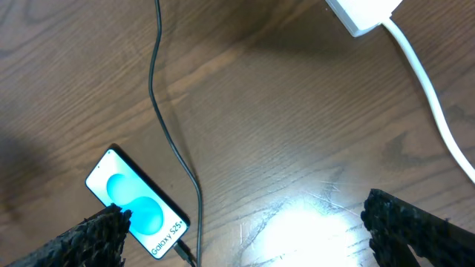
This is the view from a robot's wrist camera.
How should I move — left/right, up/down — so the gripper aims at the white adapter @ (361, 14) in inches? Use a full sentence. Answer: The horizontal and vertical correction to target the white adapter @ (361, 14) is 5.1 in right and 3.1 in up.
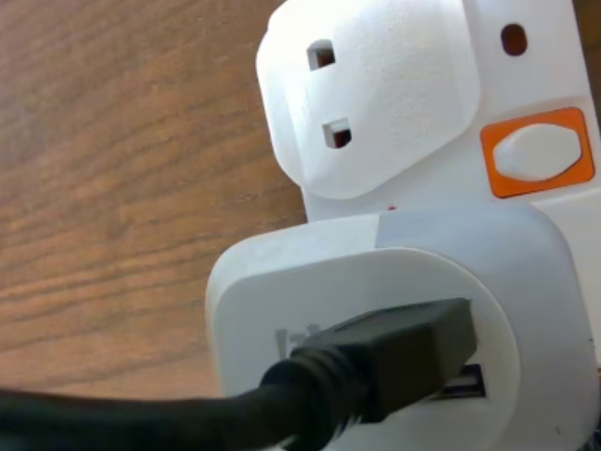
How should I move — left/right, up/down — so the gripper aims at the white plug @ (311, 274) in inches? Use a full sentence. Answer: The horizontal and vertical correction to target the white plug @ (311, 274) is 0.1 in left and 1.4 in up.
